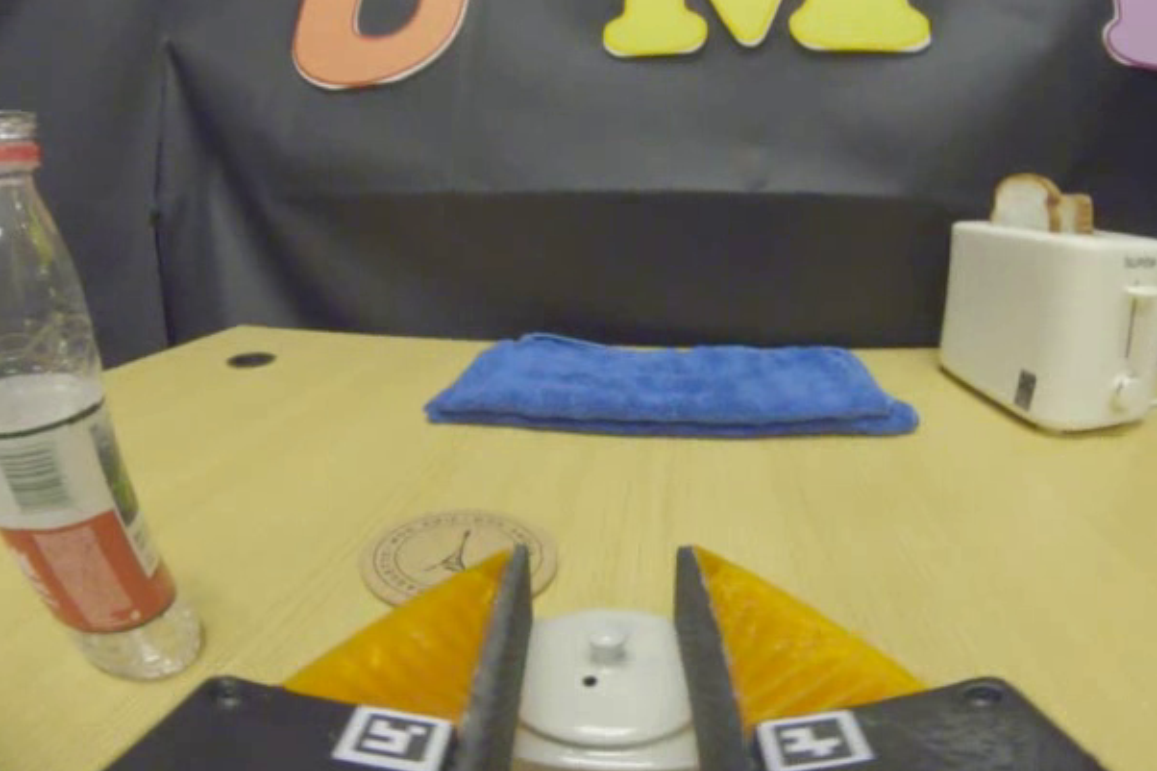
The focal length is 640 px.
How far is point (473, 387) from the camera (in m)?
0.47
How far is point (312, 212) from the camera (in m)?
0.76
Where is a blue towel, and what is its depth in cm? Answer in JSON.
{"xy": [550, 383], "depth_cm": 48.3}
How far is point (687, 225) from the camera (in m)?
0.63
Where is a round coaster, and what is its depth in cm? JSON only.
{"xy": [429, 547], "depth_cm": 27.5}
